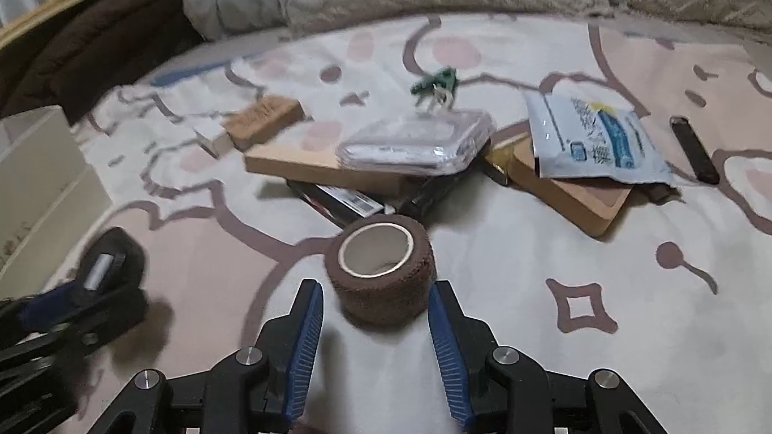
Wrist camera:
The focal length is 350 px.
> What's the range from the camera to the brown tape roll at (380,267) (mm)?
Approximately 130 mm.
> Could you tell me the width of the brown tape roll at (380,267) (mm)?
Approximately 38 mm.
